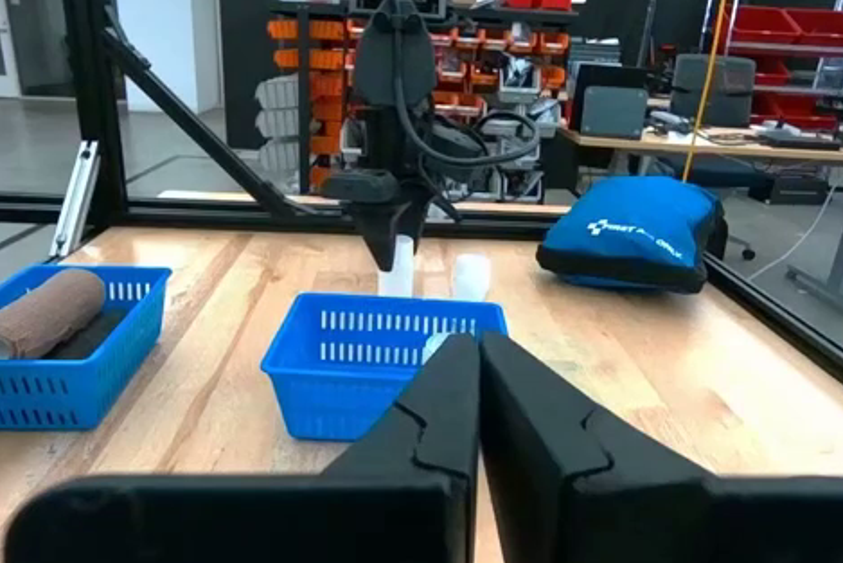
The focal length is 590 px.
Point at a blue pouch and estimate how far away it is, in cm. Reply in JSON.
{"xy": [626, 241], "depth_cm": 57.9}
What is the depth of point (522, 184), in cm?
236.9
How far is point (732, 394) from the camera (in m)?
0.440
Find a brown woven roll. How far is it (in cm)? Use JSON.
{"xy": [24, 330], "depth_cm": 34.4}
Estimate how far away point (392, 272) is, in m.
0.559
